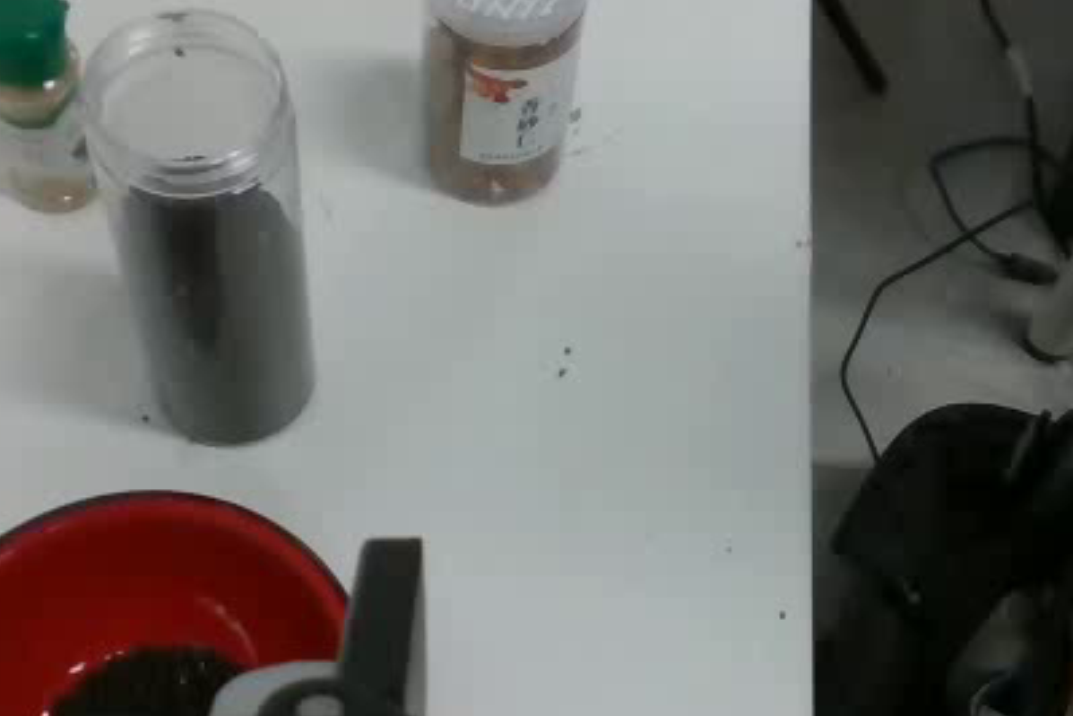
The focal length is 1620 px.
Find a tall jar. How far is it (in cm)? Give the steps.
Pixel: (200, 230)
Edge pixels: (117, 236), (302, 219)
Size in the image = √((302 − 117)² + (236 − 219)²) = 186 px
Physical size ≈ 6.0 cm
Distance = focal length × physical size ÷ size in the image = 1620 × 6.0 ÷ 186 = 52.3 cm
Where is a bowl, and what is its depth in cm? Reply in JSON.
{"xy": [98, 671], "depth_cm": 57.9}
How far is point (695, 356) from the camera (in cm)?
66.8
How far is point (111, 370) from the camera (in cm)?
64.8
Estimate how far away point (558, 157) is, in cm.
69.4
